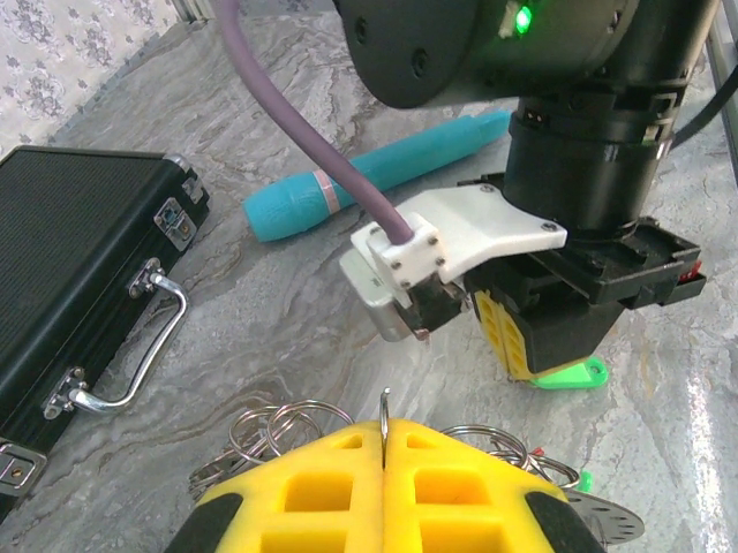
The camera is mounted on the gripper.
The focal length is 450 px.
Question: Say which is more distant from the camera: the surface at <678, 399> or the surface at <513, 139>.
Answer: surface at <678, 399>

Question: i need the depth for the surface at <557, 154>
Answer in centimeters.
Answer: 16.3

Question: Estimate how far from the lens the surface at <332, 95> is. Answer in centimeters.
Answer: 49.4

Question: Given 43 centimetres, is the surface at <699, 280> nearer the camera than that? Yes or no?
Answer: Yes

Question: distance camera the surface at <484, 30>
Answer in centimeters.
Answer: 9.7

